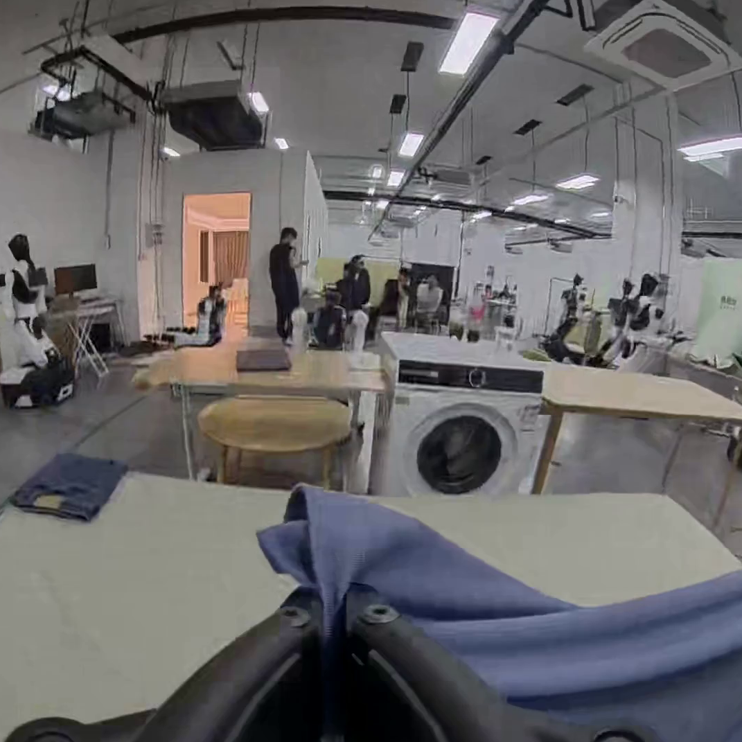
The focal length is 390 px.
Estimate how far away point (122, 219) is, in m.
4.857
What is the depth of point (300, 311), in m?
2.682
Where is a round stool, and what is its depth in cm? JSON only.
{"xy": [237, 424], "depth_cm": 180.7}
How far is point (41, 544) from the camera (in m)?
0.690
